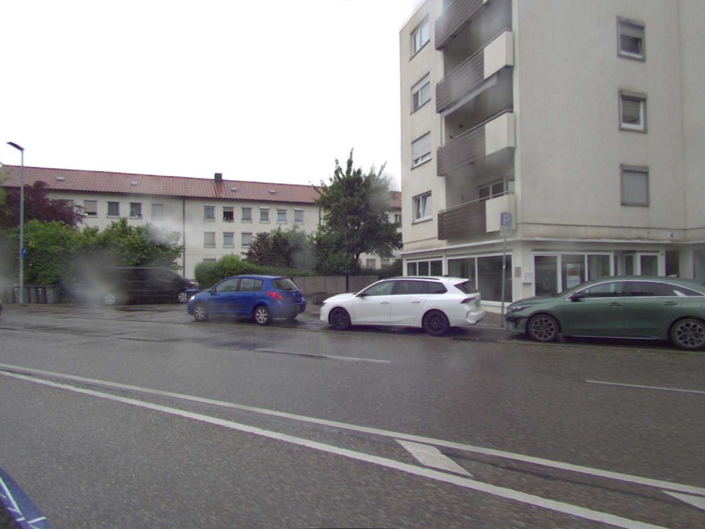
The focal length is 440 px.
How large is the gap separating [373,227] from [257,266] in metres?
8.86

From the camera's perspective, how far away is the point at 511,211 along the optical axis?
14.9m

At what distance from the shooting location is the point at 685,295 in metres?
8.69

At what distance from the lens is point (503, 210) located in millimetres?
15184

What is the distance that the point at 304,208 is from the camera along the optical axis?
48690mm

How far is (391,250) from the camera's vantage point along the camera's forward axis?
101 feet

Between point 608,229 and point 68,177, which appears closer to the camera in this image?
point 608,229

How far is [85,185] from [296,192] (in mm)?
21212

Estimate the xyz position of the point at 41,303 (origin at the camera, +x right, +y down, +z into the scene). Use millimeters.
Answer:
(-17209, 2096, 24207)

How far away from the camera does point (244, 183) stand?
50.7 meters

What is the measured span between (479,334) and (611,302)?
305cm

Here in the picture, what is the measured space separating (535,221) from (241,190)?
38.9 metres

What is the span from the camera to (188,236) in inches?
1732

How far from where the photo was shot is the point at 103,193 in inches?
1608

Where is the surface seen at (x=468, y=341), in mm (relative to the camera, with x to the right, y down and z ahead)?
(2749, 1780, 10504)

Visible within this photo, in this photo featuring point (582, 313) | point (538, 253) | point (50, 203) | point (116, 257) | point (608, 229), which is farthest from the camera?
point (50, 203)

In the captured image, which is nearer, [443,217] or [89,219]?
[443,217]

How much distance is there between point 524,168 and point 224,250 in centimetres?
3590

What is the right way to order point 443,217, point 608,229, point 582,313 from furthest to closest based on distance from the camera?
point 443,217
point 608,229
point 582,313

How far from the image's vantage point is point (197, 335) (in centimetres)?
1150

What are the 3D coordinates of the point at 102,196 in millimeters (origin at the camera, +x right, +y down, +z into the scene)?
(-23562, -6231, 41154)

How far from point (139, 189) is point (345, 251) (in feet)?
85.5

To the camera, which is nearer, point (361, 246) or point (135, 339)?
point (135, 339)
